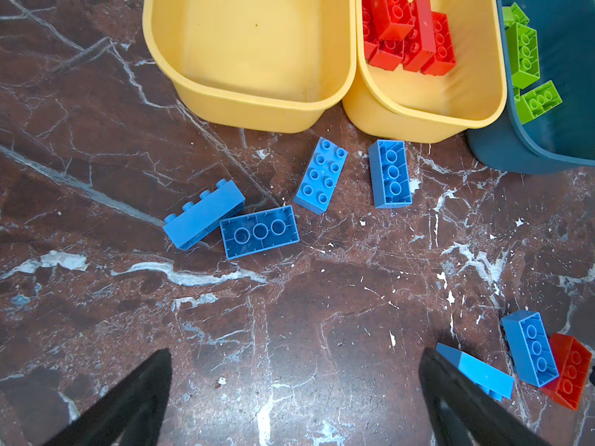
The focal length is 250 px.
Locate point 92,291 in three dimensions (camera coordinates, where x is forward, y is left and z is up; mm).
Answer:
(199, 164, -51)

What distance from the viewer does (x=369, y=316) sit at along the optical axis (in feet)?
0.827

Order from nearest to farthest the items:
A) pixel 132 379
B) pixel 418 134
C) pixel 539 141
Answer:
pixel 132 379 < pixel 418 134 < pixel 539 141

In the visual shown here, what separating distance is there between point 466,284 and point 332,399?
19.0 cm

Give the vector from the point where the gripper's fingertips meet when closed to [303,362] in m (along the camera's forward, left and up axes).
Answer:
(0.136, -0.007, -0.069)

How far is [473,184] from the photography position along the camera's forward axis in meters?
0.311

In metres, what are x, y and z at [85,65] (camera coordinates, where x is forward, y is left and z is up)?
(0.222, 0.190, 0.132)

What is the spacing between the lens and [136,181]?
219 millimetres

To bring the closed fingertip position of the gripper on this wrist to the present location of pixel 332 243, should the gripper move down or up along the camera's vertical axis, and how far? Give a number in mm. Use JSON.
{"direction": "up", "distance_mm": 31}

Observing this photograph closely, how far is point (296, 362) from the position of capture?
229 millimetres

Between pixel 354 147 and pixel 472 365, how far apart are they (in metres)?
0.230

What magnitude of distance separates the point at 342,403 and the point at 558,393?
0.786ft

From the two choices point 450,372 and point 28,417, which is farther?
point 28,417

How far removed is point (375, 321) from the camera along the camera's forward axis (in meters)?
0.253

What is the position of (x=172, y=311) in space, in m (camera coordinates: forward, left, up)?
(0.211, 0.105, -0.070)

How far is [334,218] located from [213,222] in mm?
121

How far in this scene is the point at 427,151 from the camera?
301mm

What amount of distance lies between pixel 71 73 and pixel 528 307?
53.1cm

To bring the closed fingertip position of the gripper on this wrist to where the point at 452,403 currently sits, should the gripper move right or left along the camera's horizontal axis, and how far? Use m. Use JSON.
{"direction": "right", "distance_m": 0.048}

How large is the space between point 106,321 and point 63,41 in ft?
0.763

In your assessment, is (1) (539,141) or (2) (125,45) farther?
(1) (539,141)

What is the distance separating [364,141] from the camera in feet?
0.924

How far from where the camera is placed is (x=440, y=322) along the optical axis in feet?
0.888

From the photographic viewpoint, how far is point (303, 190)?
23.0 centimetres

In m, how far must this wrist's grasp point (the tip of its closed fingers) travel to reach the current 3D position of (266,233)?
0.133

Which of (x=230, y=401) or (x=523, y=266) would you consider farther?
(x=523, y=266)

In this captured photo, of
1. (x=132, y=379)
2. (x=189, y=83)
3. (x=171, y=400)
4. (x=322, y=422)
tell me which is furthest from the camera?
(x=322, y=422)
